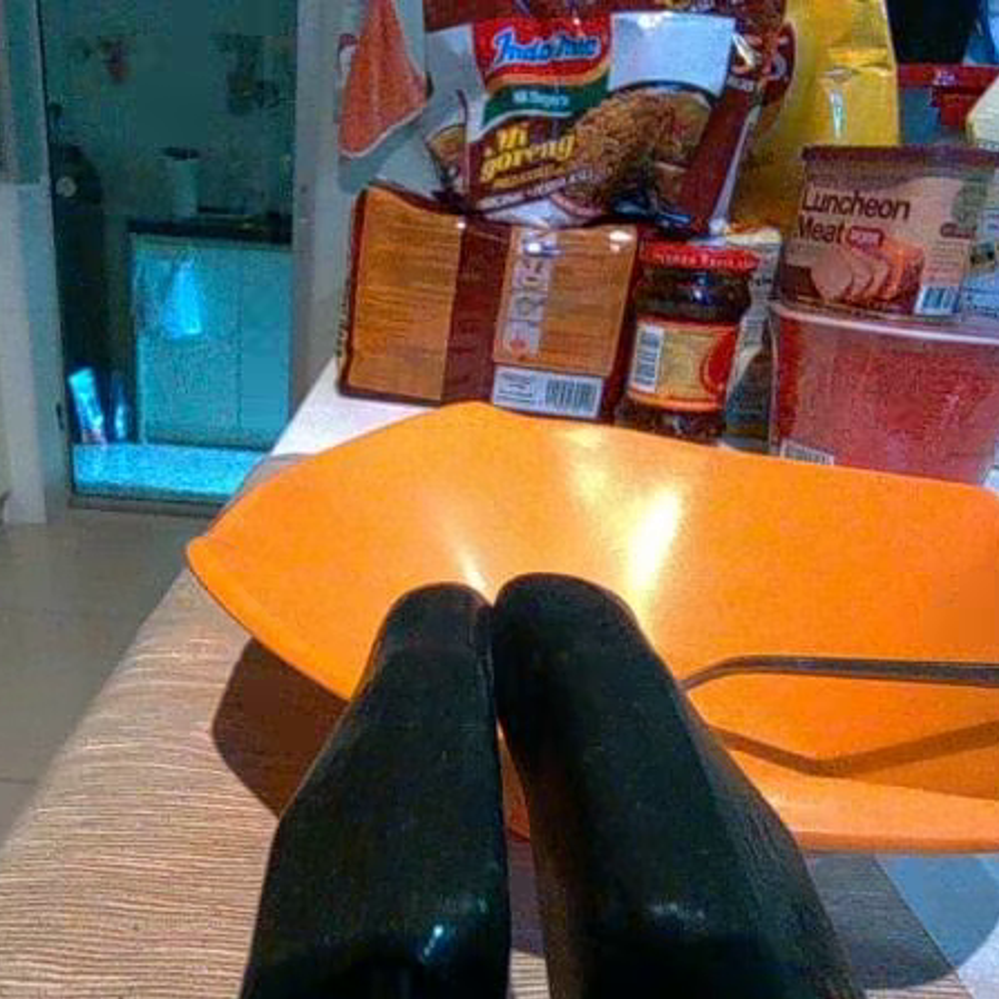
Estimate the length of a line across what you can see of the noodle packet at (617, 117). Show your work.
Physical size ≈ 18.5 cm
Endpoints: (425, 117), (754, 117)
Size in the image = 754 − 425 = 329 px
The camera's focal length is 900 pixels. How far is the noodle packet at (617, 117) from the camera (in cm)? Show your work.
Depth = focal length × physical size / size in the image = 900 × 18.5 / 329 = 50.6 cm
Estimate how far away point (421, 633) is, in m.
0.089
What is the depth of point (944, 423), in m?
0.413
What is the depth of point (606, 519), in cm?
28.1
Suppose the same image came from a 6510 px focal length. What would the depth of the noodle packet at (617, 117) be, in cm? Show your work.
Depth = focal length × physical size / size in the image = 6510 × 18.5 / 329 = 366.1 cm
